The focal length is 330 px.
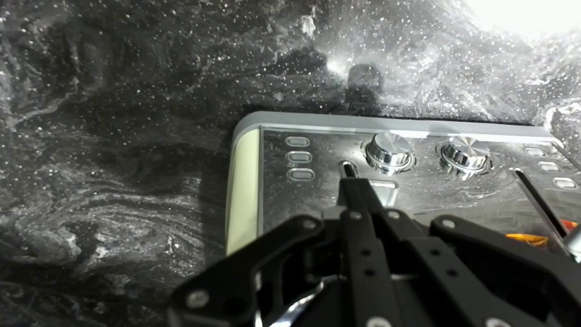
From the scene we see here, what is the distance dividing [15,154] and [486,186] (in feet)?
1.16

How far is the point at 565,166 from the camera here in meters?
0.25

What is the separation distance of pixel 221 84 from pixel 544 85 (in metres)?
0.26

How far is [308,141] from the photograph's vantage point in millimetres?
232

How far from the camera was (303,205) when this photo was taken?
192 millimetres

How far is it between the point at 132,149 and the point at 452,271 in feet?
0.83

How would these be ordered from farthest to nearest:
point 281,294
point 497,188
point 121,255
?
point 121,255
point 497,188
point 281,294

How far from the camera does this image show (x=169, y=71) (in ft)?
0.77

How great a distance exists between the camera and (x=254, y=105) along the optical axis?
0.836 feet

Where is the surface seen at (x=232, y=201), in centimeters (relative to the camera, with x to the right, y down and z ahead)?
(-3.6, 2.2, 19.8)

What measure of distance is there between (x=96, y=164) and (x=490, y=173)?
0.997ft

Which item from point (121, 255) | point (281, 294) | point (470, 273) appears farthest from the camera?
point (121, 255)

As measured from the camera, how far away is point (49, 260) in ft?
1.13

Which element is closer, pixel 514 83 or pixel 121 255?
pixel 514 83

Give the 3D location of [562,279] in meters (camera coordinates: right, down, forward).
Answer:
(0.074, 0.032, 0.092)

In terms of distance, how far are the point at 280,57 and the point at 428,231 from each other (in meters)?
0.16

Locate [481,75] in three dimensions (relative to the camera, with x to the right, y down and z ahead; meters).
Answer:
(0.146, -0.069, 0.258)

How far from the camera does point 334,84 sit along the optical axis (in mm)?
251

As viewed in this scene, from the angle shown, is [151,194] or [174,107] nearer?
[174,107]

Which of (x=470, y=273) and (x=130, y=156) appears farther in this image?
(x=130, y=156)

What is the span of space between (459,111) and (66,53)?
0.970 feet

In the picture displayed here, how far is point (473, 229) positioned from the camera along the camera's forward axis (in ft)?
0.38

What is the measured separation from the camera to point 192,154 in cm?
27.7
